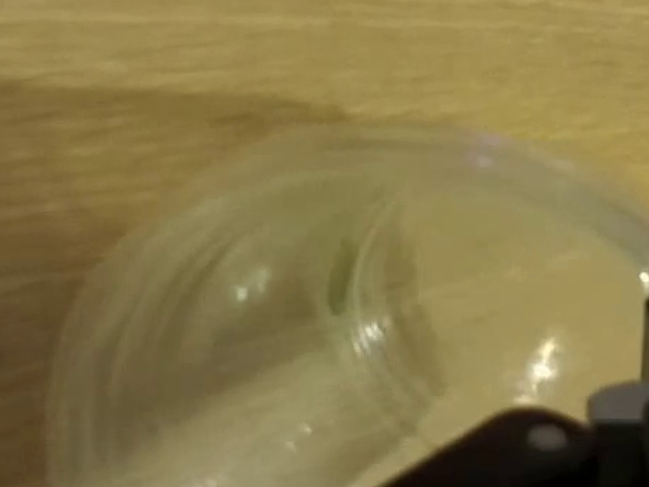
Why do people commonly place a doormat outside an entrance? People place a doormat there so that visitors can wipe dirt from their shoes before entering.
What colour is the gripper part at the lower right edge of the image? The gripper part is mostly black.
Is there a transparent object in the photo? Yes, there is.
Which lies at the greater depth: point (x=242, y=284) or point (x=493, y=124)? point (x=493, y=124)
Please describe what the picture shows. The picture shows a blurry close-up of a clear, rounded container on a light wooden surface, with part of a dark gripper at the lower right.
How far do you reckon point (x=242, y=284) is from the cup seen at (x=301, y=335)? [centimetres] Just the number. 1.6
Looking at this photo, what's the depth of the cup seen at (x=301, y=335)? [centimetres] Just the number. 19.4
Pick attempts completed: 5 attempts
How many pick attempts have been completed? 5 attempts
